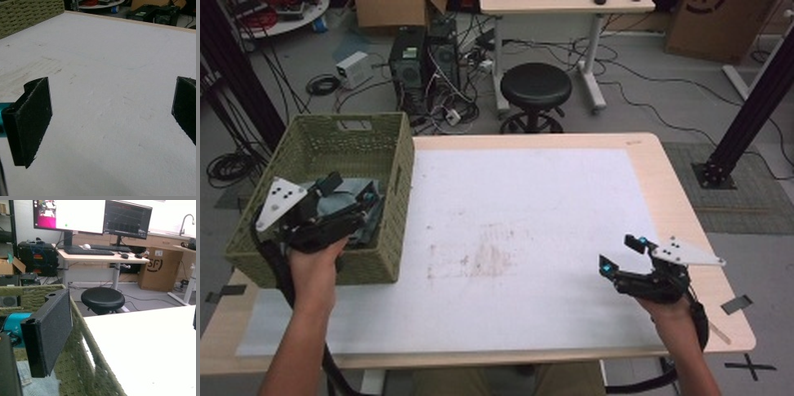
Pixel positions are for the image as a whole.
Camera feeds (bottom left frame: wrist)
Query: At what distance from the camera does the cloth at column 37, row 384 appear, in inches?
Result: 12.1
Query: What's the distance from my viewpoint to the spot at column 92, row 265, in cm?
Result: 249.3
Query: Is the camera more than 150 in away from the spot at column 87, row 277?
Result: no
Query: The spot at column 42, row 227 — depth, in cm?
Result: 153.5
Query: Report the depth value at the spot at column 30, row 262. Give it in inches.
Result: 105.5
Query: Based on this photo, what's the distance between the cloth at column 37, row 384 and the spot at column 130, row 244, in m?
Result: 2.658
